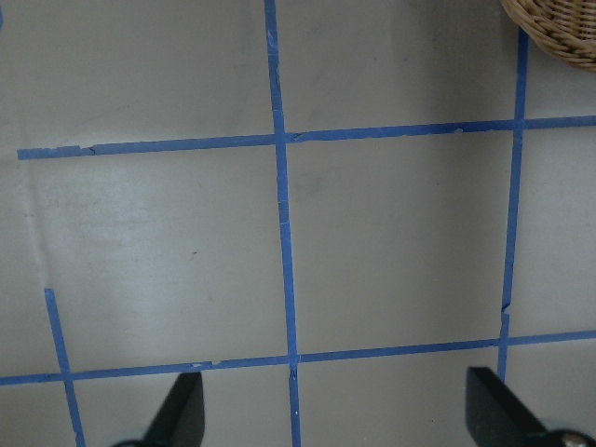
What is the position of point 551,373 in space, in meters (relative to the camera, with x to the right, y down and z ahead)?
(0.291, 0.174, 0.498)

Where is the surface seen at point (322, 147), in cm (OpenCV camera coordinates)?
(2.2, -7.4, 42.1)

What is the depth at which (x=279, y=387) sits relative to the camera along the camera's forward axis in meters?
0.483

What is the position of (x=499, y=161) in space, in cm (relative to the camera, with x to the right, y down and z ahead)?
(20.0, -6.2, 43.3)

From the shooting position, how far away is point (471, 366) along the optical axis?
490 millimetres

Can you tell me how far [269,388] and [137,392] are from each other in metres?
0.145

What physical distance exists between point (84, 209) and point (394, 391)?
0.384 meters

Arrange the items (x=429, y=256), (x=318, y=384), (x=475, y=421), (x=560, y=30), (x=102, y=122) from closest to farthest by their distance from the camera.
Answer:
(x=475, y=421), (x=560, y=30), (x=102, y=122), (x=429, y=256), (x=318, y=384)

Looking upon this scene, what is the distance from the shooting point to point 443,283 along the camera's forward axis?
463mm

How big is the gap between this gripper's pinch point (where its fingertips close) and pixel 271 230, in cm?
28.5

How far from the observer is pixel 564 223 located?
454mm

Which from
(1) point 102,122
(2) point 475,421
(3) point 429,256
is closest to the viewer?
(2) point 475,421

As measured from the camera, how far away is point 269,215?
434 mm

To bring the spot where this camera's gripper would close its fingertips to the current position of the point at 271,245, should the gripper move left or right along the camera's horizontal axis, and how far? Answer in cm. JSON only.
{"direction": "left", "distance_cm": 4.1}

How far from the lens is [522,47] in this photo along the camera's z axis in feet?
1.337

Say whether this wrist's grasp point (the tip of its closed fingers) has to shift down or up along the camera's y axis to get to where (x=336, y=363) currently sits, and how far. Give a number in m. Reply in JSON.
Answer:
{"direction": "down", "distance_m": 0.097}

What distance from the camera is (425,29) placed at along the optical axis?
0.399 m

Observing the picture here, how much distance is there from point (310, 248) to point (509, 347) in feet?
0.840

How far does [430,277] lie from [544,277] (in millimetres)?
126

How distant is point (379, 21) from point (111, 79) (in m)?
0.251

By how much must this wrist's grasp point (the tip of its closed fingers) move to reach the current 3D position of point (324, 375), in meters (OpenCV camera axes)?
(0.016, 0.112, 0.322)

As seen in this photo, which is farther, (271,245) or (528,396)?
(528,396)

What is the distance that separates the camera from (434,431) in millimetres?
508

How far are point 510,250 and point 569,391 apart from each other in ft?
0.655

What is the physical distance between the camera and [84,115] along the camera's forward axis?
402 mm

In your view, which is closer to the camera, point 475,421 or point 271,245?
point 475,421

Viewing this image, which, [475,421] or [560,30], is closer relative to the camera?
[475,421]
